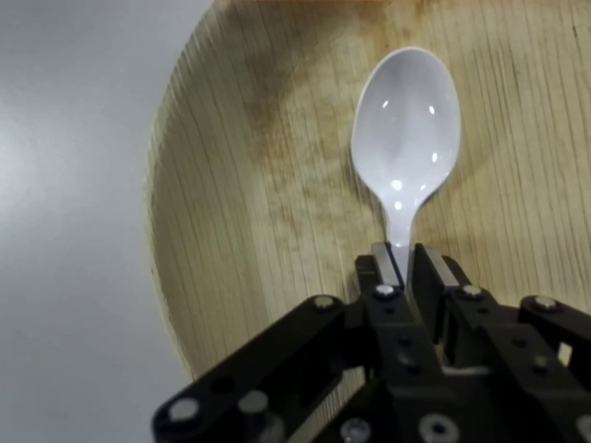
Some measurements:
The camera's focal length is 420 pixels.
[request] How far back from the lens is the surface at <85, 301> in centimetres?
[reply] 22.9
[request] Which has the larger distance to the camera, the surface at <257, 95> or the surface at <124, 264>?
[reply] surface at <124, 264>
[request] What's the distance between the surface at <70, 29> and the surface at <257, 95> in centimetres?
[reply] 9.9
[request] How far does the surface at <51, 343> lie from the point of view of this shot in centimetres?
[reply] 24.3
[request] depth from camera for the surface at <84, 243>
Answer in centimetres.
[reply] 22.1
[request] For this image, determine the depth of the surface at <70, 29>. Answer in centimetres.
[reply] 19.4
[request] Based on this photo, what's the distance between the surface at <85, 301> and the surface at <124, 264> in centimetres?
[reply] 3.4
